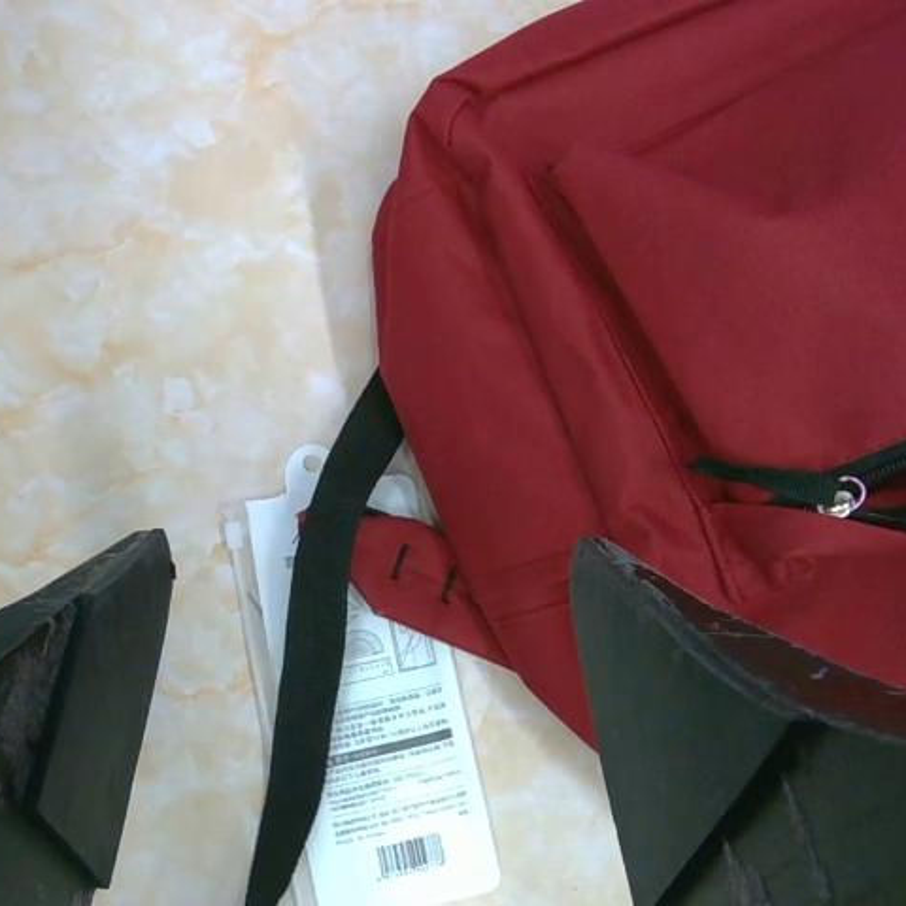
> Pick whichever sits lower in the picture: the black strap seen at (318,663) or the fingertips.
The black strap seen at (318,663) is lower in the picture.
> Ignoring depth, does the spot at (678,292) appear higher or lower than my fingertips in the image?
In the image, the spot at (678,292) appears higher than the fingertips.
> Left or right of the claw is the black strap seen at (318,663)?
Left, judging by the image.
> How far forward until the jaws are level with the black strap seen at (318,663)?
6.1 cm ahead.
